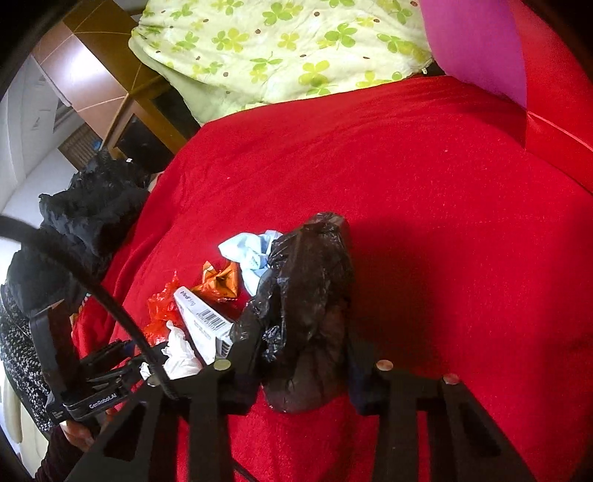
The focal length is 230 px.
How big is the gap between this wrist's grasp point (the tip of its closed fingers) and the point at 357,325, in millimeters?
34

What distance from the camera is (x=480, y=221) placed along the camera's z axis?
0.390 ft

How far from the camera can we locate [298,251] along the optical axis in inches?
4.30

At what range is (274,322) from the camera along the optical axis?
10.4cm

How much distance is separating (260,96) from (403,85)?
41.7 cm

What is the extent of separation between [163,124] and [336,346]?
3.245ft

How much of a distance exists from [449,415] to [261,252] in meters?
0.17

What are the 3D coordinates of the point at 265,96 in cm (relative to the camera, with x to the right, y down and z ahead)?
(-10.1, -47.9, 53.1)

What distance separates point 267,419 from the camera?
0.12 meters

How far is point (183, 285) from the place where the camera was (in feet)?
0.91

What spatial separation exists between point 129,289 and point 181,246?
0.23 meters

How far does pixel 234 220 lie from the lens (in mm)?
292

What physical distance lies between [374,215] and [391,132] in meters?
0.13

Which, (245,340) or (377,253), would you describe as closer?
(245,340)

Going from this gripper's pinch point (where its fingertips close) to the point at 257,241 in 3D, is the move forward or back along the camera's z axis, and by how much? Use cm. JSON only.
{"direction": "forward", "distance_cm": 6.0}

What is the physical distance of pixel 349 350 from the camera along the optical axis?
0.09 metres

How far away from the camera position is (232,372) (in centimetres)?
7.6

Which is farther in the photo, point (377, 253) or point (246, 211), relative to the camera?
point (246, 211)

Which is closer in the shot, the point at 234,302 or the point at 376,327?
the point at 376,327

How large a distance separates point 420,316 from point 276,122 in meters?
0.46

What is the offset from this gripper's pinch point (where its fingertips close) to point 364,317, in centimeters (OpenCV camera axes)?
(3.8, -0.2, 0.4)

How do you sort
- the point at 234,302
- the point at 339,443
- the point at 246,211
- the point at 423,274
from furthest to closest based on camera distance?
the point at 246,211, the point at 234,302, the point at 423,274, the point at 339,443

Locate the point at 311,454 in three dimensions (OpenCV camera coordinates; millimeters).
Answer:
(7, 112, 97)

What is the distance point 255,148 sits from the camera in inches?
15.95

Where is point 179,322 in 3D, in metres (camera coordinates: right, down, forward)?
(-0.120, 0.061, 0.199)

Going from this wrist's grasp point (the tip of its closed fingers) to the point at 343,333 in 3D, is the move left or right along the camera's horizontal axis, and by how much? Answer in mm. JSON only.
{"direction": "right", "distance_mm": 19}

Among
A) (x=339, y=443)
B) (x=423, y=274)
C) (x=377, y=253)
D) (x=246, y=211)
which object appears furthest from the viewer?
(x=246, y=211)
